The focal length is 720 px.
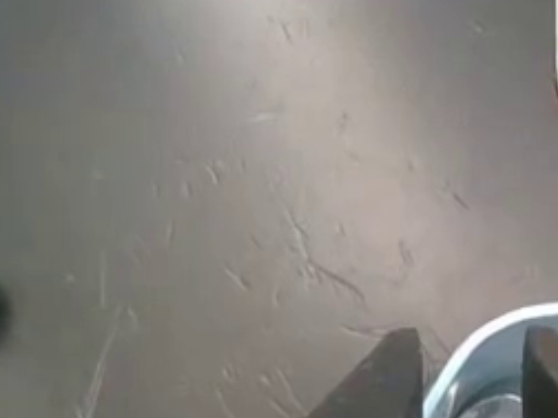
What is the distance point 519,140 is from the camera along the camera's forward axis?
0.841ft

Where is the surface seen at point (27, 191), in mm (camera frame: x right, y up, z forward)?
(-90, 6, 280)

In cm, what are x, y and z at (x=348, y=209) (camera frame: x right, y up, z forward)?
(2.6, 0.0, 25.8)

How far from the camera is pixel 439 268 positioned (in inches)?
9.70

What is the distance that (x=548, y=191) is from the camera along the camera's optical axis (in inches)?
9.79

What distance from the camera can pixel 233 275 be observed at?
258 mm

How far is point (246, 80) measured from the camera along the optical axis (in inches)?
11.05

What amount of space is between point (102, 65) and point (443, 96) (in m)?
0.130

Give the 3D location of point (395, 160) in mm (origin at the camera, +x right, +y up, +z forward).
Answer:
(43, 18, 261)

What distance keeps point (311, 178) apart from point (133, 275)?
7.1cm

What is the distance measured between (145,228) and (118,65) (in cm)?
6.7

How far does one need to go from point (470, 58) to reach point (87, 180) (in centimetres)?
14.9

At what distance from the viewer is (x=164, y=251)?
0.264 meters

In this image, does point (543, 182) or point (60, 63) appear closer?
point (543, 182)

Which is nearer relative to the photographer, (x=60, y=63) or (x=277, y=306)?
(x=277, y=306)

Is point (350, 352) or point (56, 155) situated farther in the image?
point (56, 155)

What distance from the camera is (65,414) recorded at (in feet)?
0.828

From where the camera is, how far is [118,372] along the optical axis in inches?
9.98

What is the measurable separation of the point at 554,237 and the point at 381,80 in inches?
3.43

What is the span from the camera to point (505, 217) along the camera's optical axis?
0.814ft

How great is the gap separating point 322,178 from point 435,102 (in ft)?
0.167
